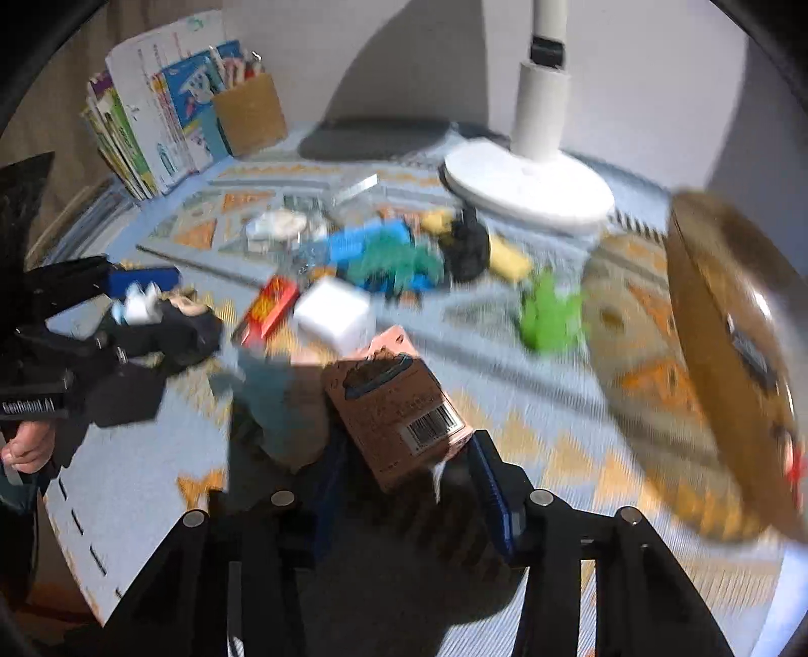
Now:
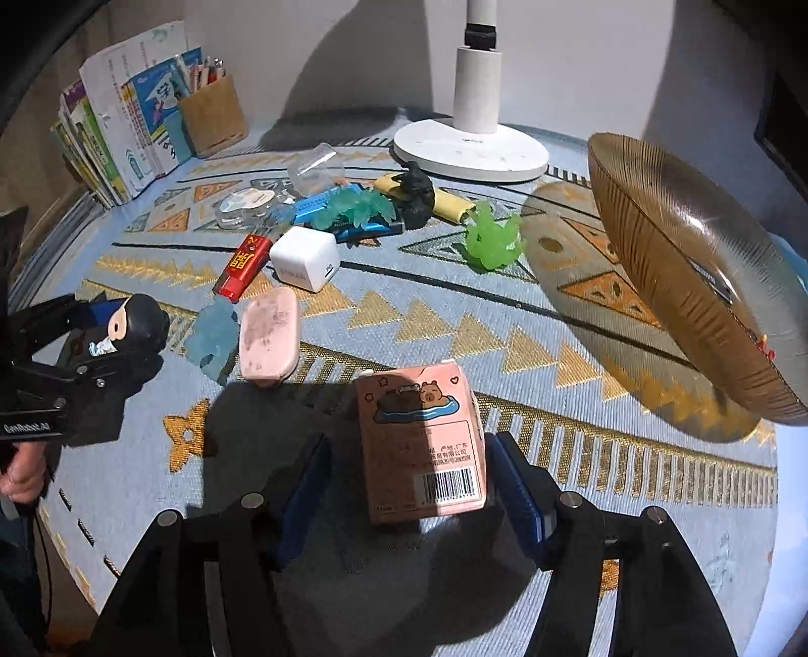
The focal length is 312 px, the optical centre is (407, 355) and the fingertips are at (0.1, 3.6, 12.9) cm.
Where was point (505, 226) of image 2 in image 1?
[567, 301]
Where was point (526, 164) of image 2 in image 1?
[591, 209]
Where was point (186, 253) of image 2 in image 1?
[208, 279]
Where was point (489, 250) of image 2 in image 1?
[547, 332]
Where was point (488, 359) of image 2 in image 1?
[529, 469]
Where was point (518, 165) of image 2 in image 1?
[582, 210]
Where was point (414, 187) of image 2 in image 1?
[469, 241]
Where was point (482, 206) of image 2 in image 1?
[542, 269]
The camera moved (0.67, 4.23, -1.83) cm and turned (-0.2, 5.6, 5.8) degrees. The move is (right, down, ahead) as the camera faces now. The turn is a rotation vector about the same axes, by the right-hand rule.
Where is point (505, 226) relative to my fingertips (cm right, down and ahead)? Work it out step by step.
In image 1: (567, 301)
Lens distortion: too large to triangulate
Depth ~ 17.3 cm
Right of the camera ~ 6.1 cm
Down from the camera ~ -7.9 cm
Offset = (right, down, depth) - fingertips = (6.1, -7.9, 17.3) - (0.1, 3.6, 12.9) = (6.0, -11.5, 4.4) cm
If I closed now, would that point be between the fingertips? no
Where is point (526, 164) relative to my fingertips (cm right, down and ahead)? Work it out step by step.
In image 1: (591, 209)
Lens distortion: too large to triangulate
Depth ~ 22.3 cm
Right of the camera ~ 10.6 cm
Down from the camera ~ -16.9 cm
Offset = (right, down, depth) - fingertips = (10.6, -16.9, 22.3) - (0.1, 3.6, 12.9) = (10.5, -20.5, 9.4) cm
If I closed now, would that point be between the fingertips? no
